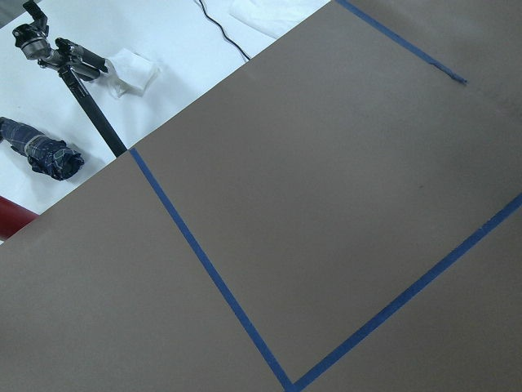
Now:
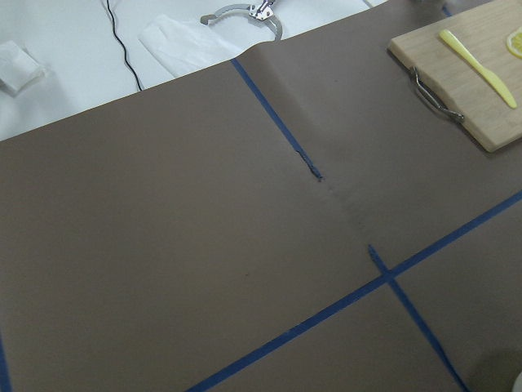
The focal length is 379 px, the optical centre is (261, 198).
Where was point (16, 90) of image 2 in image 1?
[142, 89]
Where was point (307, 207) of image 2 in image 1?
[460, 112]
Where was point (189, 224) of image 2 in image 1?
[349, 155]
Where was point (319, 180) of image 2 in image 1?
[464, 84]
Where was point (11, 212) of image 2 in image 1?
[190, 182]
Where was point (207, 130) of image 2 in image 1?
[336, 68]
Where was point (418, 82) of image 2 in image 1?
out of view
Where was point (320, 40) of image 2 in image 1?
out of view
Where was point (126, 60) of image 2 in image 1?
[226, 36]
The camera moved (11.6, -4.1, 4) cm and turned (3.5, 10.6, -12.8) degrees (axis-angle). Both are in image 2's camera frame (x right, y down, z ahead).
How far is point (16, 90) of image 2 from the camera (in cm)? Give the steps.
Same point in image 1: (142, 89)
Lens distortion: small
Without the rotation = (142, 89) rotated by (-3.5, -10.6, 12.8) degrees = (90, 74)
Disparity in x = 90 − 16 = 74 px
Pixels from centre = 90 − 261 = -171 px
Depth = (focal length × move right − pixels from centre × move ahead) ÷ disparity = (379 × 11.6 − (-171) × 4) ÷ 74 = (4396.4 − (-684)) ÷ 74 = 5080.4 ÷ 74 = 68.7 cm
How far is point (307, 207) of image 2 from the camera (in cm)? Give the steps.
Same point in image 1: (460, 112)
Lens distortion: small
Without the rotation = (460, 112) rotated by (-3.5, -10.6, 12.8) degrees = (387, 176)
Disparity in x = 387 − 307 = 80 px
Pixels from centre = 387 − 261 = 126 px
Depth = (focal length × move right − pixels from centre × move ahead) ÷ disparity = (379 × 11.6 − 126 × 4) ÷ 80 = (4396.4 − 504) ÷ 80 = 3892.4 ÷ 80 = 48.7 cm
